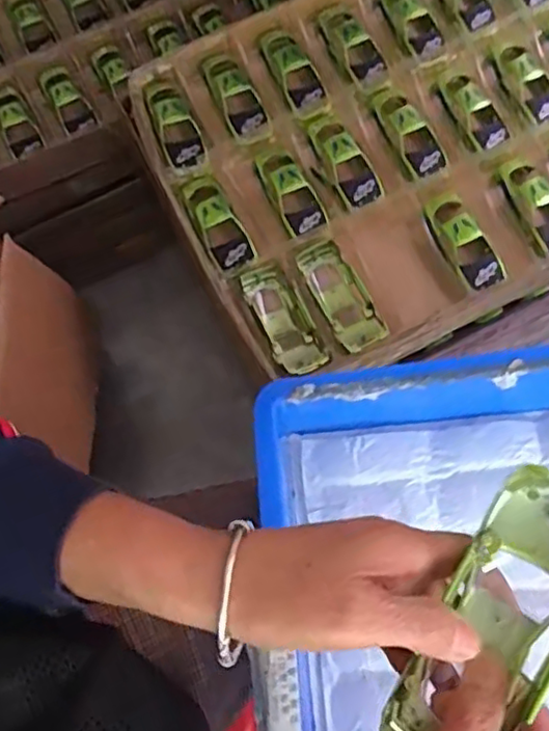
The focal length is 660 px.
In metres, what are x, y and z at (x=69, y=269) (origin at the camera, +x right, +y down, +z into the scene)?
(-0.324, -0.148, 1.112)

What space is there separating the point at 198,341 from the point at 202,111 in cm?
35.1

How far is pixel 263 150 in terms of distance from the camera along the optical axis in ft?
2.67

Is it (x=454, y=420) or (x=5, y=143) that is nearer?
(x=454, y=420)

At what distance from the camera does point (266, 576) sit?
25.2 centimetres

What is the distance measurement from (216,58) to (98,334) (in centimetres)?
41.9

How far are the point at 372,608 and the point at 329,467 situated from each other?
231mm

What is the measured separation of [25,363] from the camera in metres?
0.90

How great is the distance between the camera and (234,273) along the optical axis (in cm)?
74.7

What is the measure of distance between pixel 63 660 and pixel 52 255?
33.45 inches

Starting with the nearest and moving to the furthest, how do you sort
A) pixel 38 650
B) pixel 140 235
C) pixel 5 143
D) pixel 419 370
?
1. pixel 38 650
2. pixel 419 370
3. pixel 5 143
4. pixel 140 235

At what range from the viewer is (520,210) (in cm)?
75.6

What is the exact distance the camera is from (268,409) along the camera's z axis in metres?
0.43

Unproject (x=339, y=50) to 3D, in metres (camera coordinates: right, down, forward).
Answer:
(0.084, -0.383, 0.852)

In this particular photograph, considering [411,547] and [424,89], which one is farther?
[424,89]

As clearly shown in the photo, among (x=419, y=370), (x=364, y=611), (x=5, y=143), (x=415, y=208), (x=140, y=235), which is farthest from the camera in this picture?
(x=140, y=235)

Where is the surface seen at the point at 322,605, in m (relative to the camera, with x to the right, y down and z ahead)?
(0.018, 0.091, 0.238)

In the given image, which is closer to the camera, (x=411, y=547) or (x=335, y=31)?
(x=411, y=547)

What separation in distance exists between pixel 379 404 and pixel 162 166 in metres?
0.46

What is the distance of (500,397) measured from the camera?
48.3 cm

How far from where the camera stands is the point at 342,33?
849 millimetres

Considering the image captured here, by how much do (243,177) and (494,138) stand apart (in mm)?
299

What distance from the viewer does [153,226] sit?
109.2cm
